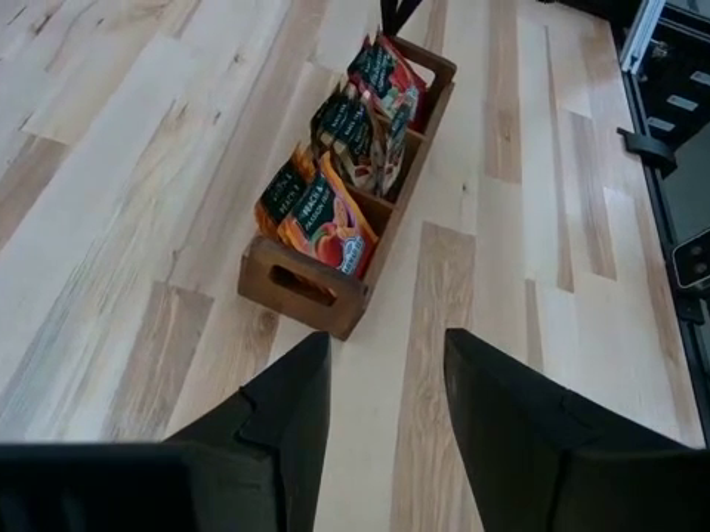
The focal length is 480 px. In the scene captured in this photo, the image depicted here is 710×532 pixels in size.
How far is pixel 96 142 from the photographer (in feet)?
1.127

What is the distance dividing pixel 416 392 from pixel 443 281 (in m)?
0.091

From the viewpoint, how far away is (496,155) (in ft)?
1.481

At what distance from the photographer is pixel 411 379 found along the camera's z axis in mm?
314

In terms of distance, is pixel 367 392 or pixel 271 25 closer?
pixel 367 392

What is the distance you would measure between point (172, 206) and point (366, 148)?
0.141 metres

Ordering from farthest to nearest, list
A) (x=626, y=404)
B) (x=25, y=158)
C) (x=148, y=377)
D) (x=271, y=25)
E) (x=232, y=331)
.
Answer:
(x=271, y=25), (x=626, y=404), (x=25, y=158), (x=232, y=331), (x=148, y=377)

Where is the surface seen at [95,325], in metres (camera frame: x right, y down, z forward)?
(-0.153, 0.035, 0.278)

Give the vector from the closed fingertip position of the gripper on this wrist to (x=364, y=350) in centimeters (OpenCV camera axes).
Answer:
(-0.2, 3.6, 20.6)

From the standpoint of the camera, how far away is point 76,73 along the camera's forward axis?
37.1 centimetres

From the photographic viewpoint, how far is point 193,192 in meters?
0.344

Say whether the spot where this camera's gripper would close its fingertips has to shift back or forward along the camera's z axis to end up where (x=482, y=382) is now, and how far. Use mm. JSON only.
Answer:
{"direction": "back", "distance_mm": 28}

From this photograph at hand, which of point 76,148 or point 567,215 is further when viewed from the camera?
point 567,215

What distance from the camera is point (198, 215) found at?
1.101 feet

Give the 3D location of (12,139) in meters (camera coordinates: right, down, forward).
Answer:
(-0.238, -0.088, 0.327)

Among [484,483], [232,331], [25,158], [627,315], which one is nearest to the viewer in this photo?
[484,483]

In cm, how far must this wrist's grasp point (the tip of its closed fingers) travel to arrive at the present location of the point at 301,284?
18.4

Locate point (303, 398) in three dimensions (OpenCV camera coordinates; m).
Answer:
(-0.008, 0.020, 0.073)

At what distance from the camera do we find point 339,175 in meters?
0.315

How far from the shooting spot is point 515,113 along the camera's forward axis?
1.620 ft

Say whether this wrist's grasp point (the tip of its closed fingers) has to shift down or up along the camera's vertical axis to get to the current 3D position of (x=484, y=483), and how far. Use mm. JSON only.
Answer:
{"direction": "down", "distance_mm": 18}

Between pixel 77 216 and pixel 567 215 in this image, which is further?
pixel 567 215

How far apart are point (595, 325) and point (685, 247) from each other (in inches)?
4.84

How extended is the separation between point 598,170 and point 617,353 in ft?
0.664

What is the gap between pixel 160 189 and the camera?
1.106ft

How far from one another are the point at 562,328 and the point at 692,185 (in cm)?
217.7

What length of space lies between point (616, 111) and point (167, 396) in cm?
55.1
